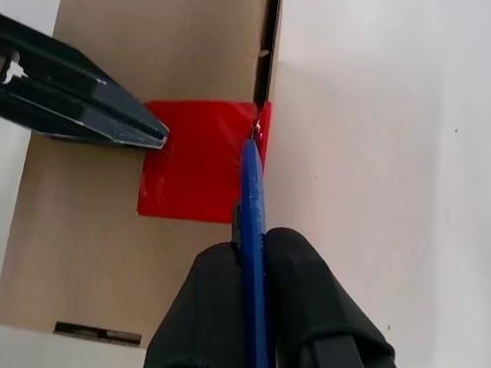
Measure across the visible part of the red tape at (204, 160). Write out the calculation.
True size ≈ 4.1 cm
Endpoints: (199, 220), (210, 100)
Size in the image = sqrt((210 - 199)^2 + (220 - 100)^2) = 121 px
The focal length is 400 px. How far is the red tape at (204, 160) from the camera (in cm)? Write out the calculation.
Distance = focal length * true size / size in the image = 400 * 4.1 / 121 = 13.6 cm
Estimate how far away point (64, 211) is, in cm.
13.8
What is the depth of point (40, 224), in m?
0.139
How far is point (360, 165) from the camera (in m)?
0.192
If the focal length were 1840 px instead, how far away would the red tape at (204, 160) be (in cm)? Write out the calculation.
Distance = focal length * true size / size in the image = 1840 * 4.1 / 121 = 62.3 cm
